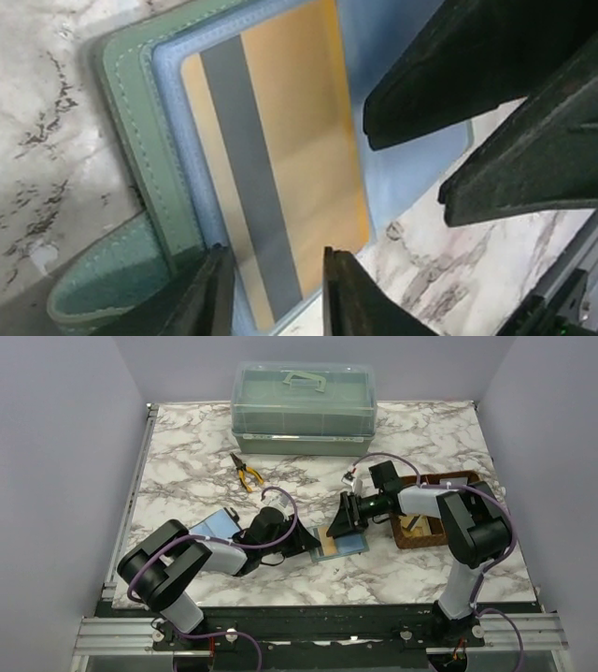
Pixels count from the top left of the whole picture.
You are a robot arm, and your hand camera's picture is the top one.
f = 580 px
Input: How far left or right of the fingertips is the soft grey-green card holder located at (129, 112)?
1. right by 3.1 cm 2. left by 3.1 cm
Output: 2. left by 3.1 cm
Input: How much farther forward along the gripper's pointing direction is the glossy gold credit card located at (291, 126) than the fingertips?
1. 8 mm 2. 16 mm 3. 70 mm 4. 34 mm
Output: 4. 34 mm
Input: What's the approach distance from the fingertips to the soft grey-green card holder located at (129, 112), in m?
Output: 0.012 m
